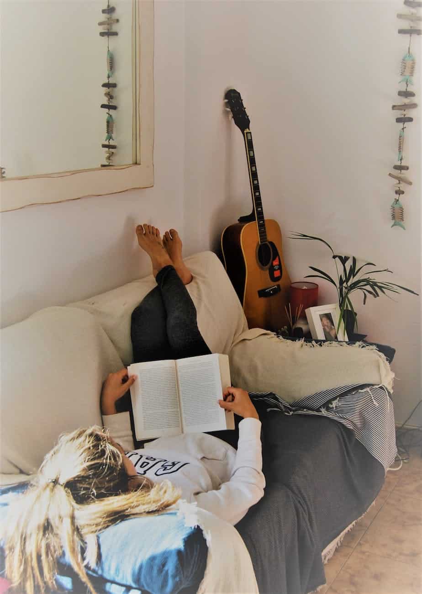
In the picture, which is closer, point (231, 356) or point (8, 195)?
point (8, 195)

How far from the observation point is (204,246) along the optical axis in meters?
2.55

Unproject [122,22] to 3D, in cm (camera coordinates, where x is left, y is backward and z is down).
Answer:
(29, -199, -90)

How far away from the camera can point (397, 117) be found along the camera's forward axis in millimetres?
2414

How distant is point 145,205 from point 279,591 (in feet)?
4.59

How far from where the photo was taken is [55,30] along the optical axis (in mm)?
1701

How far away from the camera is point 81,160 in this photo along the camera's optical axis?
1.85 m

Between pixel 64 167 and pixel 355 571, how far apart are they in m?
1.47

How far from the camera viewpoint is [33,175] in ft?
5.44

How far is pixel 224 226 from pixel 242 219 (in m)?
0.11

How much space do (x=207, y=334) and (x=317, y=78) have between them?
1227mm

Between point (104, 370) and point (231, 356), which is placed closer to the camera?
point (104, 370)

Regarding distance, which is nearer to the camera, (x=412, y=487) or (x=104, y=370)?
(x=104, y=370)

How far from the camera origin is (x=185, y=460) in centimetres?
148

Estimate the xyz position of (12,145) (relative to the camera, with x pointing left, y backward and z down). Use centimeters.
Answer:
(51, -157, -39)

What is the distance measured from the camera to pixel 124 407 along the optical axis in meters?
1.65

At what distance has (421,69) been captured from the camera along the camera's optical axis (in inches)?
92.6

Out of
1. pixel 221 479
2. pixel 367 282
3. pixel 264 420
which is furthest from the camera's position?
pixel 367 282

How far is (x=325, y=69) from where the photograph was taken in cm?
251

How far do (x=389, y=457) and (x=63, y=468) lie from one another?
1.20m

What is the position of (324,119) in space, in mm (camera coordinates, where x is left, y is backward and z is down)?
(-478, -2549, -744)

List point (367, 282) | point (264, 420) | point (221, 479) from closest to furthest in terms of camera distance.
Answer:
point (221, 479), point (264, 420), point (367, 282)

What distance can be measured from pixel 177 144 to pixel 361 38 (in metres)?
0.84
